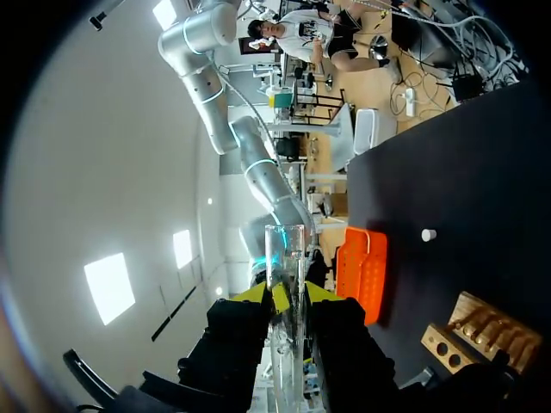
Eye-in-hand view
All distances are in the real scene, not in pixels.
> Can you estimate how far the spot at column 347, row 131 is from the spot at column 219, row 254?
About 4.37 m
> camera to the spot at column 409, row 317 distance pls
About 0.29 m
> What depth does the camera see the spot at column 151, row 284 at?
About 1.78 m
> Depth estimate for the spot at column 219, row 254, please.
About 4.79 m
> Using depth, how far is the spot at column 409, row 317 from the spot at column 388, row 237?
About 0.21 m
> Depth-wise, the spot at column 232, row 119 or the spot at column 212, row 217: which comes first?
The spot at column 212, row 217
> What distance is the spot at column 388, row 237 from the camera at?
About 0.41 m
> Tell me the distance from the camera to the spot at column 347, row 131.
About 1.97 m
